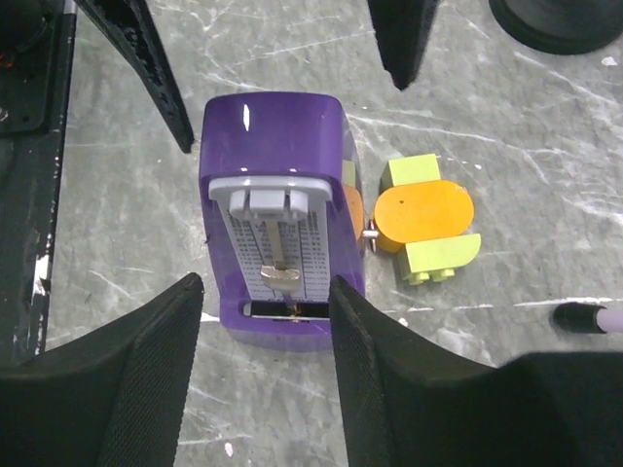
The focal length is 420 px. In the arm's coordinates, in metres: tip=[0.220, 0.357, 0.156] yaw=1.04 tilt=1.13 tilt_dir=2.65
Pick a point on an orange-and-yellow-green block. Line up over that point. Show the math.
Orange-and-yellow-green block: pixel (424, 209)
Spot straight below the gripper: (291, 314)
Error right in the picture: about 0.088 m
Error up in the picture: about 0.063 m
Picture right, in the arm's axes = (cos(yaw), sin(yaw)) = (cos(1.04), sin(1.04)) = (0.506, 0.862)
Picture up, in the arm's axes = (-sin(yaw), cos(yaw)) = (-0.862, 0.506)
Move = error right * picture right + error up * picture up = 0.088 * (0.506, 0.862) + 0.063 * (-0.862, 0.506) = (-0.010, 0.108) m
Target = tip + move = (0.220, 0.357) + (-0.010, 0.108) = (0.210, 0.465) m
Length of the move = sqrt((-0.010)^2 + 0.108^2) = 0.108 m
Lined up before the move (within 0.02 m)? 0.108 >= 0.02, so no
